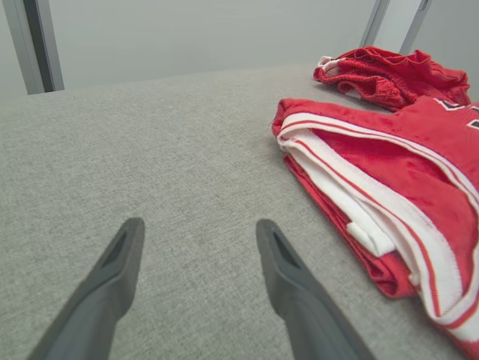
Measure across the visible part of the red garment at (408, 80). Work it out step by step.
Real size ~ 18.1 cm
Edge pixels: (313, 73), (469, 85)
Size in pixels = sqrt((469 - 313)**2 + (85 - 73)**2) = 156 px
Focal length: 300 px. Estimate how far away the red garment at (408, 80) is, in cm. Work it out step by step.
Distance from the camera = focal length * real size / size in pixels = 300 * 18.1 / 156 = 34.8 cm
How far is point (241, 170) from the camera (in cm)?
21.2
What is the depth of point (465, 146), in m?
0.20
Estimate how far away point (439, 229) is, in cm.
15.4
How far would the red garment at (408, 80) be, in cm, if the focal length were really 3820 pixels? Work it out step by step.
Distance from the camera = focal length * real size / size in pixels = 3820 * 18.1 / 156 = 443.2 cm
